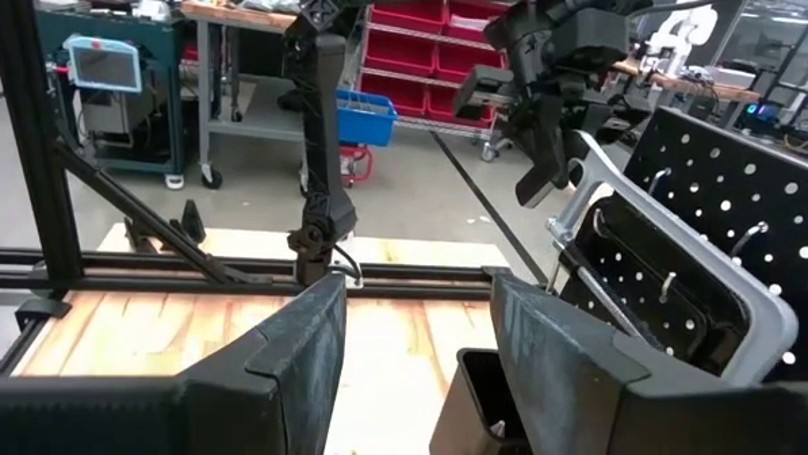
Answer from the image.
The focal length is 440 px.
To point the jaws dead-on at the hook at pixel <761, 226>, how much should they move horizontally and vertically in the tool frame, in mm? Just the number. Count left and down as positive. [-215, 41]
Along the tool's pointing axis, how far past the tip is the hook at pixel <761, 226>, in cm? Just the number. 14.0
